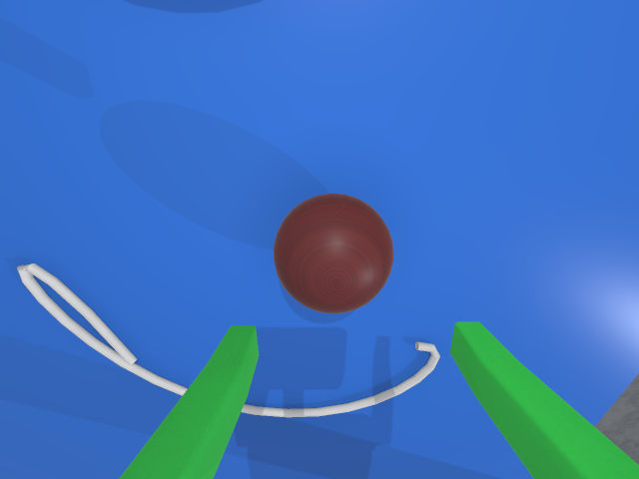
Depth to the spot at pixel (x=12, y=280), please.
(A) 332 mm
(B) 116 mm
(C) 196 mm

C

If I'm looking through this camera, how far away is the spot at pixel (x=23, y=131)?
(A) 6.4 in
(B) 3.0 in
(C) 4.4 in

A

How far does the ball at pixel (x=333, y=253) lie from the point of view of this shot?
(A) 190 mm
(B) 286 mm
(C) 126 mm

C

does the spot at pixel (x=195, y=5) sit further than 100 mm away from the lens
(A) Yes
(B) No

A

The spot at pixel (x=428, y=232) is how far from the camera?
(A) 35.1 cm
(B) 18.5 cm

B

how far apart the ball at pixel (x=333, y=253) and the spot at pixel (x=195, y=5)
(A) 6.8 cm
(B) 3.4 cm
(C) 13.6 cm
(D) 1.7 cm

C

